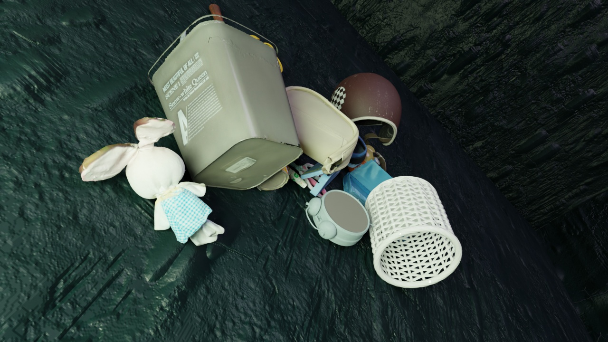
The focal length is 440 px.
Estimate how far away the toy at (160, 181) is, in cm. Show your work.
Edges: (137, 120), (199, 246)
Actual span ≈ 19.4 cm
Span in pixels = √((199 - 137)² + (246 - 120)²) = 140 px
Depth = focal length × actual span / span in pixels = 440 × 19.4 / 140 = 61.0 cm
